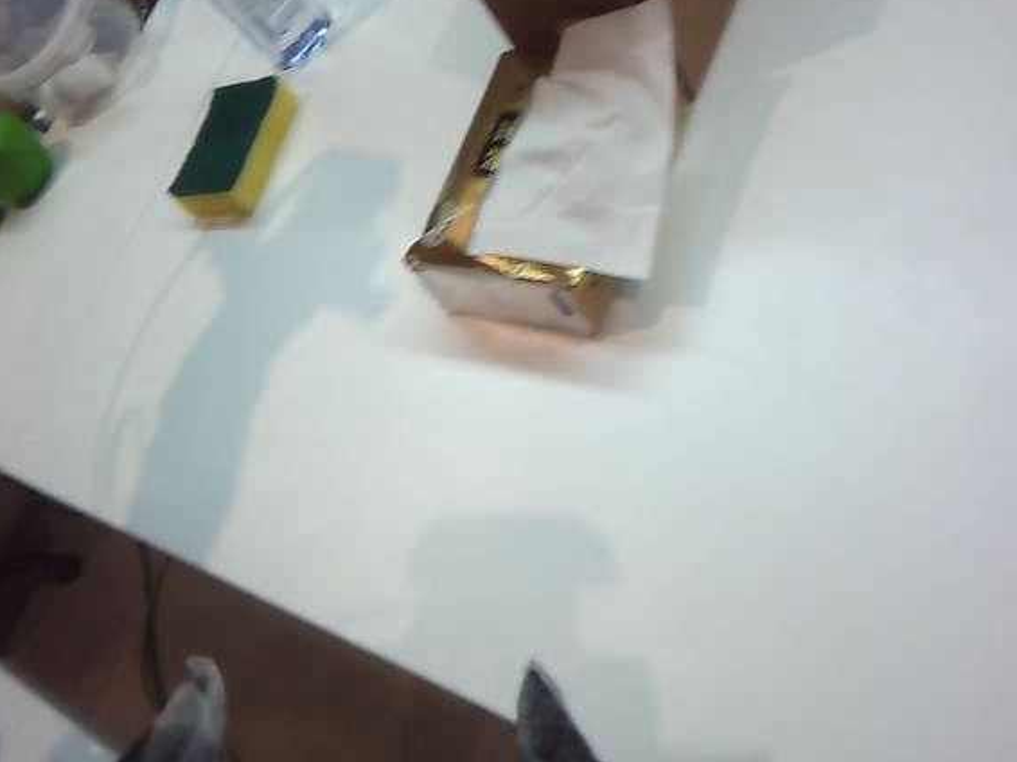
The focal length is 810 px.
Could you tell me how long the sponge is in the real world? In meters, please.
0.122 m

